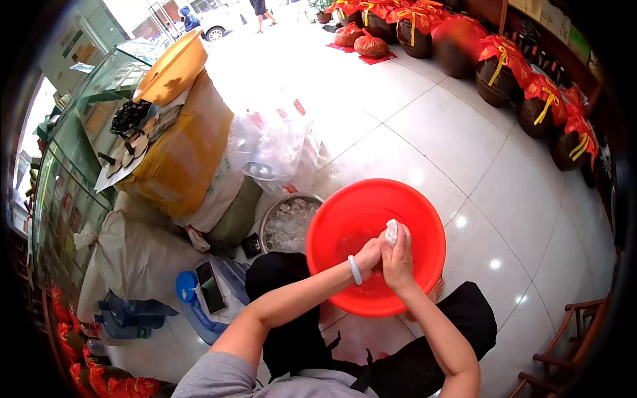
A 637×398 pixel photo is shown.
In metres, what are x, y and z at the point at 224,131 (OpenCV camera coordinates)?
(-0.340, -0.252, 0.666)

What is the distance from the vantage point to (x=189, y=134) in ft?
1.62

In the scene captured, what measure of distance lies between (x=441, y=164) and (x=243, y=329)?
987mm

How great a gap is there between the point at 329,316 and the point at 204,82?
0.94 meters

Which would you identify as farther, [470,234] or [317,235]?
[470,234]

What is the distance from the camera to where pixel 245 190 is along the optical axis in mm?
845

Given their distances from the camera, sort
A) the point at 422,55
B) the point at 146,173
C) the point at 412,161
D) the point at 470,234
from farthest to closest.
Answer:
1. the point at 422,55
2. the point at 412,161
3. the point at 470,234
4. the point at 146,173

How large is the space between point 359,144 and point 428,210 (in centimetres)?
58.7

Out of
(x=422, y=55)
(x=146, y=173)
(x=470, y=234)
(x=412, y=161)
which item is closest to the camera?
(x=146, y=173)

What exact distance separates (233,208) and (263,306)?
1.936 feet

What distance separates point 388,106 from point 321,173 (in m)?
0.55

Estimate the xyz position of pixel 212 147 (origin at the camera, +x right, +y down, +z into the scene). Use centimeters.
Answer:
(-35.8, -17.7, 61.9)

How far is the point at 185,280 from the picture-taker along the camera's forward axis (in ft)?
1.68

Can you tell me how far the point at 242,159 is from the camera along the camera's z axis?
790 millimetres

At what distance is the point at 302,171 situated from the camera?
82.1 centimetres

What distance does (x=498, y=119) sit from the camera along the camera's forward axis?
794 mm

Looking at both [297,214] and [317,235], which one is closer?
[317,235]

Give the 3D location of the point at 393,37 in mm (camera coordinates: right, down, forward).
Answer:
(586, -1232, 1105)

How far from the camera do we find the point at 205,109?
0.54 m

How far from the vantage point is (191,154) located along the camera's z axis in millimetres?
510

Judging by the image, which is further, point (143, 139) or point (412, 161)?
point (412, 161)

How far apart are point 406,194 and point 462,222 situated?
0.42m

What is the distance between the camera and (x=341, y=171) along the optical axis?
0.96 meters
